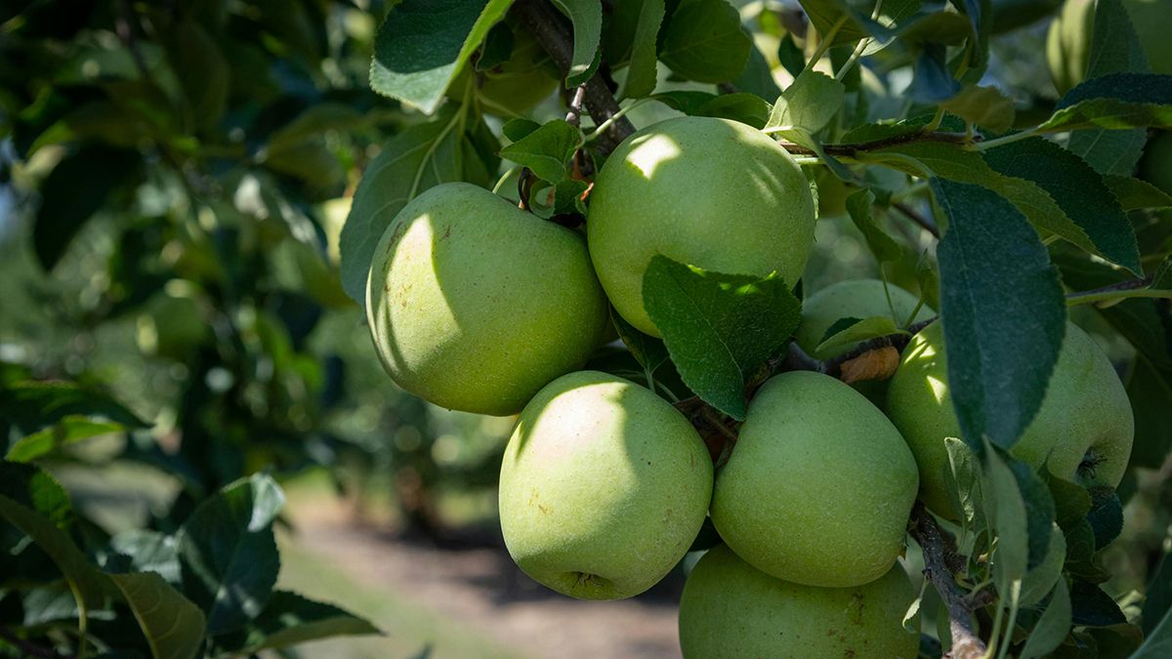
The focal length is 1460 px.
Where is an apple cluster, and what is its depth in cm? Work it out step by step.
Position in the image: (643, 452)
Edges: (379, 252), (1111, 487)
Size in the image = √((1111 − 379)² + (487 − 252)²) = 769 px
Physical size ≈ 25.4 cm
Distance from the camera = focal length × physical size ÷ size in the image = 1460 × 25.4 ÷ 769 = 48.2 cm
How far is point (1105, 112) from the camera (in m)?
0.460
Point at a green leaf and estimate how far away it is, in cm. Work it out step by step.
Position in the image: (984, 305)
Edges: (983, 187), (1010, 446)
Size in the image = √((1010 − 983)² + (446 − 187)²) = 260 px
Physical size ≈ 7.5 cm
Distance from the camera = focal length × physical size ÷ size in the image = 1460 × 7.5 ÷ 260 = 42.1 cm
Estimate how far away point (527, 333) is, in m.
0.489
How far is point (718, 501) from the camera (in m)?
0.485
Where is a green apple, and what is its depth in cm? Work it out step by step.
Position in the image: (1054, 432)
Edges: (887, 409), (1133, 424)
Size in the image = √((1133 − 887)² + (424 − 409)²) = 246 px
Physical size ≈ 8.3 cm
Distance from the camera = focal length × physical size ÷ size in the image = 1460 × 8.3 ÷ 246 = 49.3 cm
